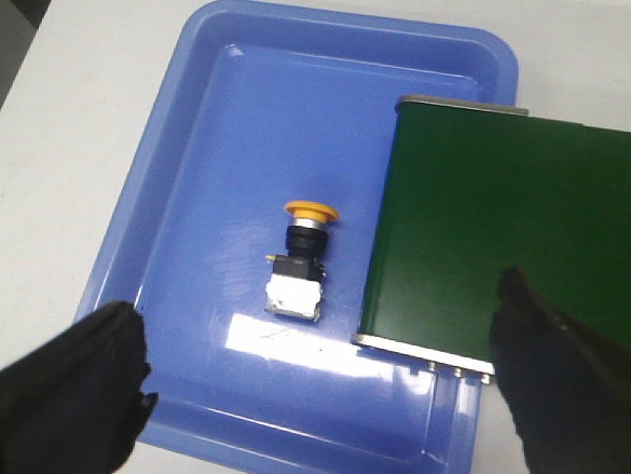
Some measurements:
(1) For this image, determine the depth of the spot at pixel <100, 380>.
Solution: About 96 mm from the camera.
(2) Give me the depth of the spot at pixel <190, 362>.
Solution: 367 mm or so.
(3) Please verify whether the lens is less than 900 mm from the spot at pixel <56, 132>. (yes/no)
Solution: Yes.
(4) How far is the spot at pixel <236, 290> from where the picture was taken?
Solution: Roughly 376 mm.
